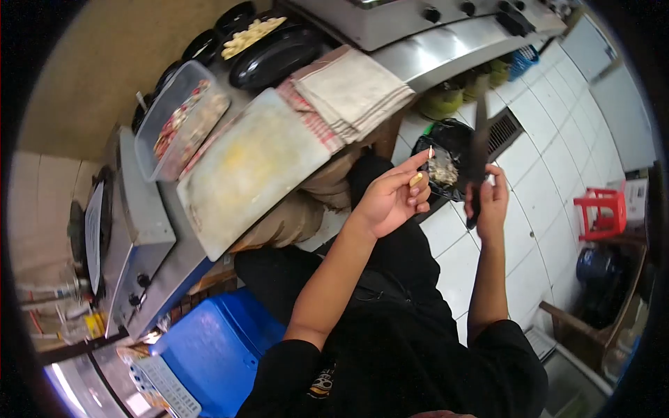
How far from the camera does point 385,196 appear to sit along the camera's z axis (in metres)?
0.288

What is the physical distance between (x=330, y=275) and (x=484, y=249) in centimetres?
28.6

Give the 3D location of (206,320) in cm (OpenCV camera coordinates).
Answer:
(-43.8, 35.9, 57.5)

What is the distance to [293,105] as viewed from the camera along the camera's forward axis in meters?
0.377

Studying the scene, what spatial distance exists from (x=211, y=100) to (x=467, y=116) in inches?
44.98

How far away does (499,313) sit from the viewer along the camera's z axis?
28.7 centimetres

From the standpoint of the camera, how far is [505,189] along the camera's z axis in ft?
0.874

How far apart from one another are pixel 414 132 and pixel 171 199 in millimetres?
1315

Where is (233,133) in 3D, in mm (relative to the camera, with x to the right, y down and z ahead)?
(-218, -181, 404)

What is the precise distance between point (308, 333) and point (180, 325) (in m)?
0.658

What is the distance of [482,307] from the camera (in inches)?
12.31

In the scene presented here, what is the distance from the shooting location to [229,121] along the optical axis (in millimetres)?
412

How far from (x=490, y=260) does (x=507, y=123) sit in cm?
115.2

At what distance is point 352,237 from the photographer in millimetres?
324

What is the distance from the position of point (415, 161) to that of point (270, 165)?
0.257 meters

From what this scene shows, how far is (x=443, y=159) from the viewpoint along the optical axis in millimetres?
879

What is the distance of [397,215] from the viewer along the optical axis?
1.047ft

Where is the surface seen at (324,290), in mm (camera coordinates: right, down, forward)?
(-15, 124, 339)
